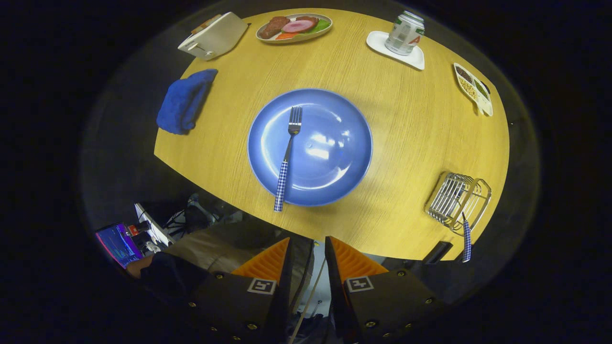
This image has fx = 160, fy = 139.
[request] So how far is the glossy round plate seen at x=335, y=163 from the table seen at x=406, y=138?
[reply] I'd say 142mm.
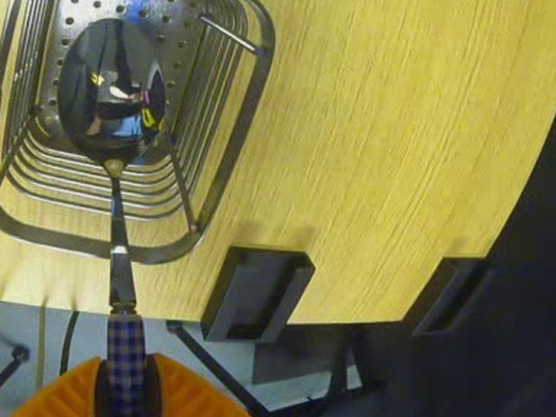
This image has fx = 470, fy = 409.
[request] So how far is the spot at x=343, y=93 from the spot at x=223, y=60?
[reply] I'd say 73mm.
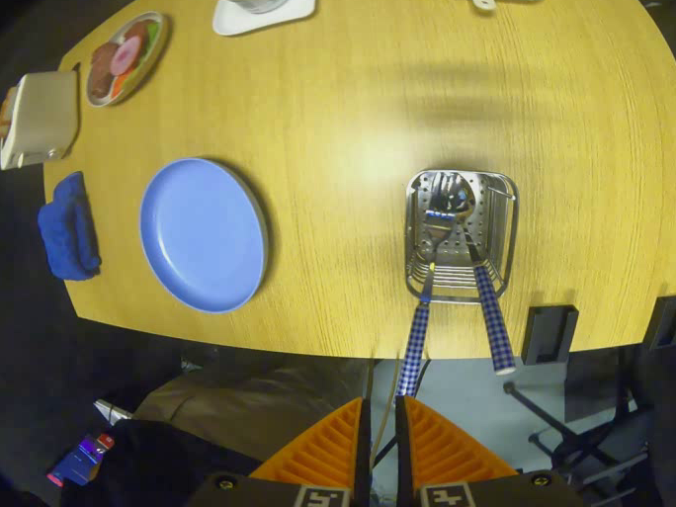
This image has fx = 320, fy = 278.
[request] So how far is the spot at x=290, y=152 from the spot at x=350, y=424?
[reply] I'd say 307mm.
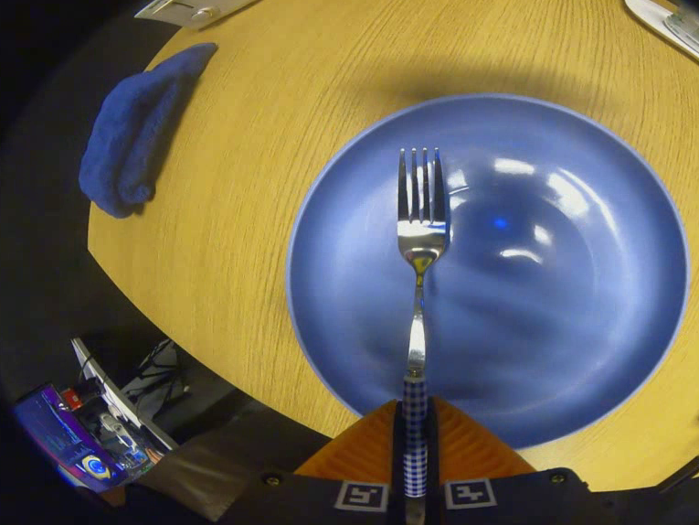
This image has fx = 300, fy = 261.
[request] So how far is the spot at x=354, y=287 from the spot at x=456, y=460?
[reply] I'd say 109mm.
